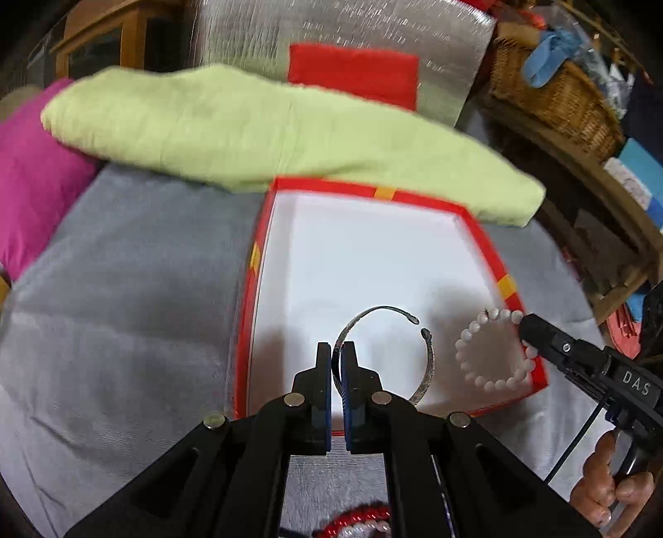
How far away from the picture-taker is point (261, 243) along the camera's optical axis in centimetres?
22.7

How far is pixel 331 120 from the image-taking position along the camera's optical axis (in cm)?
30.9

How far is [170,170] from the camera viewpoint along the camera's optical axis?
263 millimetres

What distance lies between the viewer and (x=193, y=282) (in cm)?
20.4

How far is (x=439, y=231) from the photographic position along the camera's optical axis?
30.7 cm

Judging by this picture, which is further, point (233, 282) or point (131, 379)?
point (233, 282)

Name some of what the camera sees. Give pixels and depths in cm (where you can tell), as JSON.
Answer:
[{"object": "red-rimmed box", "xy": [243, 331], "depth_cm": 16.3}, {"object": "silver open bangle", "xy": [390, 352]}, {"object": "white bead bracelet", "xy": [489, 352]}]

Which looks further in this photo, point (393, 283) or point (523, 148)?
point (523, 148)

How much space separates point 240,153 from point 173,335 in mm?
219

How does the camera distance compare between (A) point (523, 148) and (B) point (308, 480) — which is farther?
(A) point (523, 148)

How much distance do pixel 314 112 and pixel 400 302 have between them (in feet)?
0.980

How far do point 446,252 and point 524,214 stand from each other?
0.897 ft

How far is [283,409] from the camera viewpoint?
70 millimetres

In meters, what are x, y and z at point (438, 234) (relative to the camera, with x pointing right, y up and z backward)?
(0.138, 0.063, -0.302)

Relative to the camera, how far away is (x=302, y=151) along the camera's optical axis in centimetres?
29.0

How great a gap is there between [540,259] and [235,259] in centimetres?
50.3

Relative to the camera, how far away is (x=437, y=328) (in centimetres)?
21.1

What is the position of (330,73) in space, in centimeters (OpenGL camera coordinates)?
(-0.1, 63.8, -57.7)
